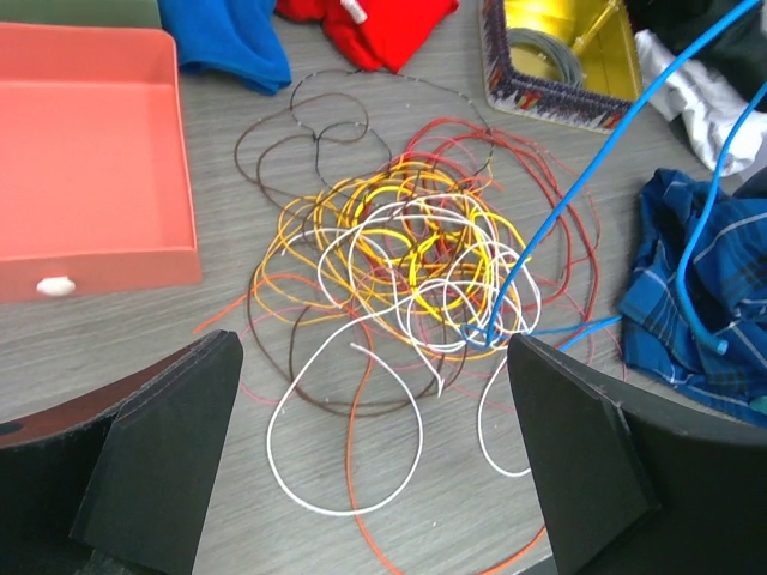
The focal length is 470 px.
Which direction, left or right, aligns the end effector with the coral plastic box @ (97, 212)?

For the coral plastic box @ (97, 212), it's left.

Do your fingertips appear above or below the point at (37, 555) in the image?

The fingertips appear above the point at (37, 555) in the image.

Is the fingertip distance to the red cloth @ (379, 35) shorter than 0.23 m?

No

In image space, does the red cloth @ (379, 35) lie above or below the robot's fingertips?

The red cloth @ (379, 35) appears above the robot's fingertips in the image.

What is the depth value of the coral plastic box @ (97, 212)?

Approximately 0.37 m.

